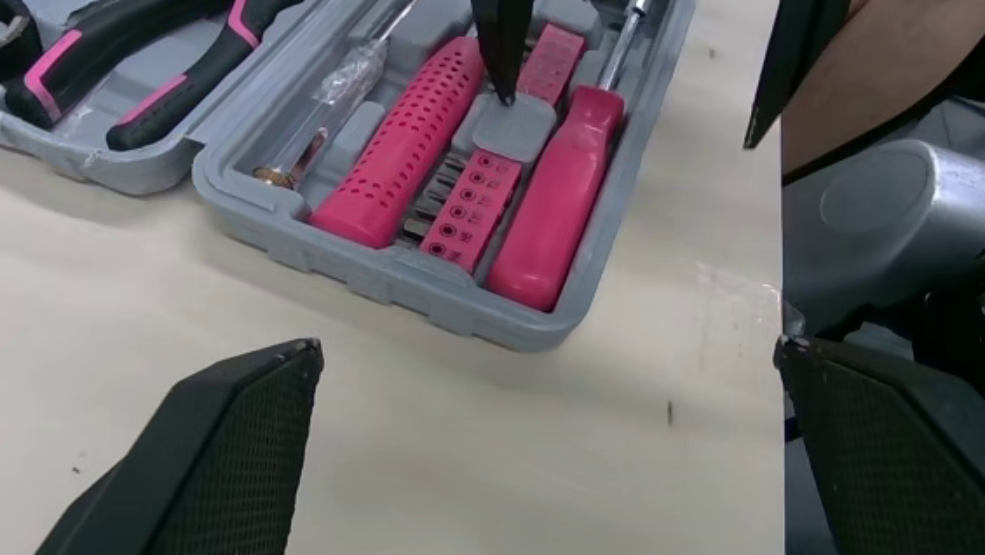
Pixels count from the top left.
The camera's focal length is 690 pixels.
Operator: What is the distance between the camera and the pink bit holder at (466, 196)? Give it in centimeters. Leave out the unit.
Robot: 19.5
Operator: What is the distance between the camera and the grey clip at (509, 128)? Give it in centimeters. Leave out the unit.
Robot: 21.0
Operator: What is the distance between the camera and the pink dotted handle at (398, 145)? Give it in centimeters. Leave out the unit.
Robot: 20.1
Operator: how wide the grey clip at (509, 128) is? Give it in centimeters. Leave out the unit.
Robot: 2.2
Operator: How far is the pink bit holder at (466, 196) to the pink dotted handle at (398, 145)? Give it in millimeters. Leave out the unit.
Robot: 26
